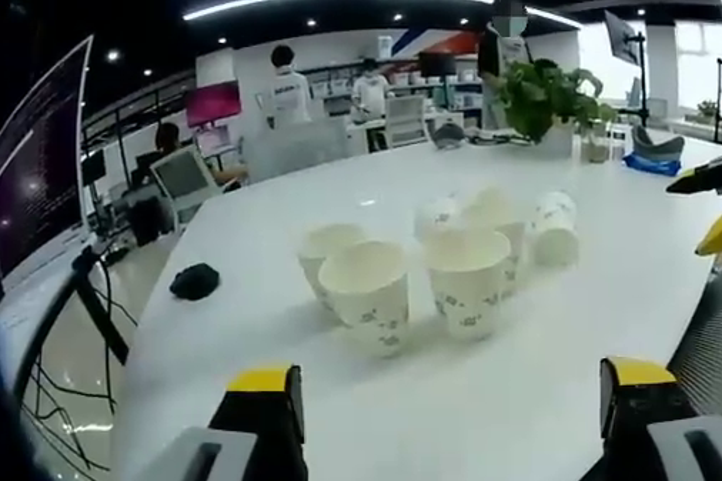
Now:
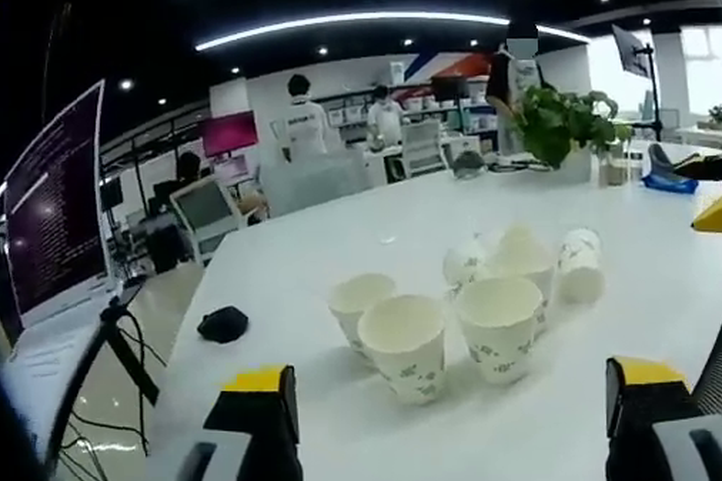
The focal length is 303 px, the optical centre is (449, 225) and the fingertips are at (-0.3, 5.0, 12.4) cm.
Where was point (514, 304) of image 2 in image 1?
[480, 251]
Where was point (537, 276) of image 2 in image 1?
[507, 228]
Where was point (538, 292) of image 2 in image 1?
[507, 242]
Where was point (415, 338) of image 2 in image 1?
[376, 282]
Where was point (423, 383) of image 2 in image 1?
[385, 332]
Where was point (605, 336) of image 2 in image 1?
[578, 299]
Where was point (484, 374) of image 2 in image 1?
[450, 328]
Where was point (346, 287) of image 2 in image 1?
[312, 235]
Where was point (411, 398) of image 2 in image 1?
[375, 350]
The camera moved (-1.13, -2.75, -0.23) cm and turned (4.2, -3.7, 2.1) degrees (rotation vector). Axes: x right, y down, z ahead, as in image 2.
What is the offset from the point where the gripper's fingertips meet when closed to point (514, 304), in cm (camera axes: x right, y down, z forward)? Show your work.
Match in image 1: (480, 251)
Lens distortion: too large to triangulate
Depth ≈ 24.6 cm
Right of the camera ≈ 5.5 cm
Down from the camera ≈ 6.7 cm
From the fingertips = (right, down, depth) - fingertips = (5.5, 6.7, 24.6) - (-0.3, 5.0, 12.4) = (5.8, 1.7, 12.2) cm
If I closed now, would that point be between the fingertips? no
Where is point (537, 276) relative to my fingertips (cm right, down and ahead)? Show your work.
Match in image 1: (507, 228)
Lens distortion: too large to triangulate
Depth ≈ 27.4 cm
Right of the camera ≈ 8.3 cm
Down from the camera ≈ 4.8 cm
From the fingertips = (right, down, depth) - fingertips = (8.3, 4.8, 27.4) - (-0.3, 5.0, 12.4) = (8.6, -0.2, 15.0) cm
If I closed now, would that point be between the fingertips? no
